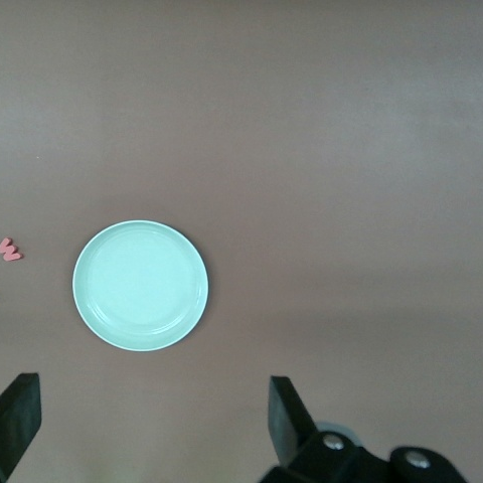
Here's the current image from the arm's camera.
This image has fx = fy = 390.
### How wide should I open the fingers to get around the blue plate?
0.198 m.

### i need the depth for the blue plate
0.590 m.

